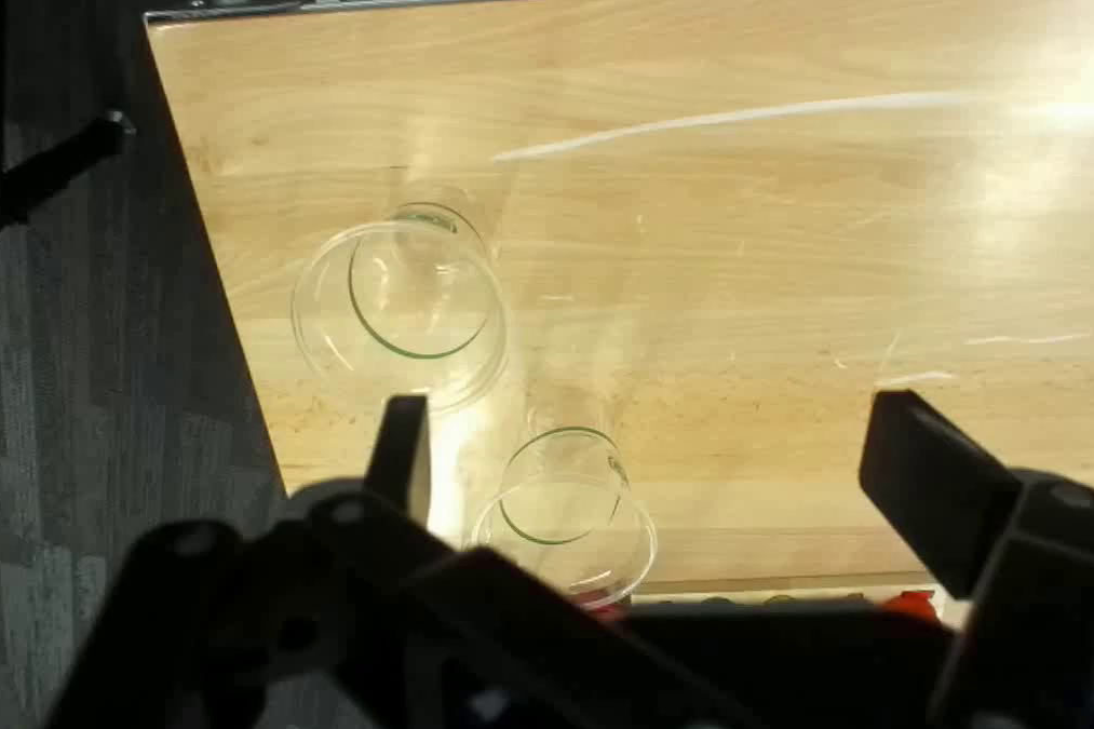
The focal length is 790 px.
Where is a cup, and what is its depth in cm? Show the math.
Pixel: (564, 518)
Edge pixels: (506, 469), (655, 557)
Apparent span = sqrt((655 - 506)**2 + (557 - 469)**2) = 173 px
Actual span ~ 11.6 cm
Depth = focal length * actual span / apparent span = 790 * 11.6 / 173 = 53.0 cm
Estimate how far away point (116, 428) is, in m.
1.53
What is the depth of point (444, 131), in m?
0.39
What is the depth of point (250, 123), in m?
0.39
